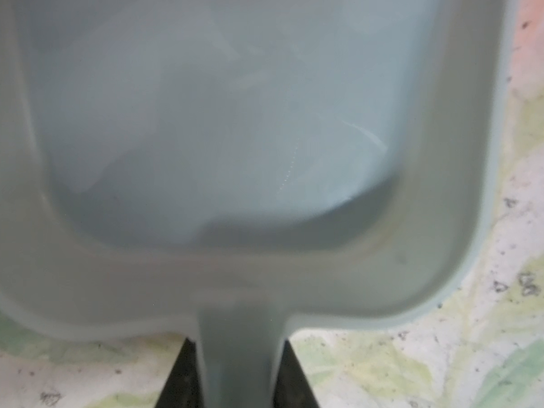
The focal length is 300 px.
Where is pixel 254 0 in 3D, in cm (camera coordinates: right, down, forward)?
(-0.5, -4.9, 7.4)

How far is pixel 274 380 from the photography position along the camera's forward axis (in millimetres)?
79

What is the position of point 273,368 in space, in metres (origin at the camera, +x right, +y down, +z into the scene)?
(0.000, 0.037, 0.079)

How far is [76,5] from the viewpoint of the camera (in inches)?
2.61

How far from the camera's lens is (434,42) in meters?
0.090

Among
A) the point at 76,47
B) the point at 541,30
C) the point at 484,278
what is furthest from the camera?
the point at 484,278

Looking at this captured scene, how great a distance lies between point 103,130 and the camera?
0.077 metres

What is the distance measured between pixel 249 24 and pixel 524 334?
14.8cm

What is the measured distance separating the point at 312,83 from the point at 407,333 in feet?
0.300

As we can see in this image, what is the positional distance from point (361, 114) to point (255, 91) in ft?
0.105

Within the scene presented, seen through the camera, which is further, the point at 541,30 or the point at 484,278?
the point at 484,278

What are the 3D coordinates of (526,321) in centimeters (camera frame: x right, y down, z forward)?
(9.5, 4.0, 13.3)

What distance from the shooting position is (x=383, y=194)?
0.101 meters

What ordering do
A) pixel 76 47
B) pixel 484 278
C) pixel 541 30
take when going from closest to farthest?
pixel 76 47, pixel 541 30, pixel 484 278

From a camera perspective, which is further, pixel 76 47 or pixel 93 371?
pixel 93 371

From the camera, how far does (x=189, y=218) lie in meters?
0.089

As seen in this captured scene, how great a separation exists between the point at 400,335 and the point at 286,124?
8.5cm

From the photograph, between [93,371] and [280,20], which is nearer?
[280,20]

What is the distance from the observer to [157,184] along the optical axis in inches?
3.31

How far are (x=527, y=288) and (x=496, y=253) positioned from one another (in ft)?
0.070

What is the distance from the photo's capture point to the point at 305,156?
0.091m

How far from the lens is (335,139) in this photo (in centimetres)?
9.1
